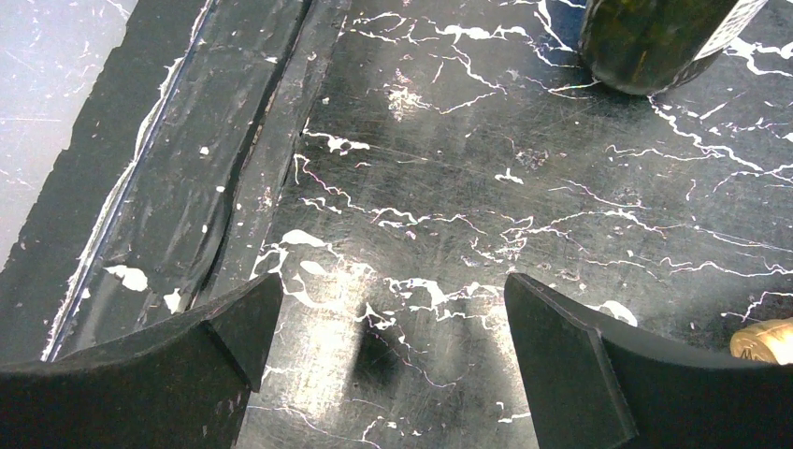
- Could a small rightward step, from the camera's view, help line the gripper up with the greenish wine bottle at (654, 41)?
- yes
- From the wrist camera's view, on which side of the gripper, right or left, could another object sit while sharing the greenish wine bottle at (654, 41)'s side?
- right
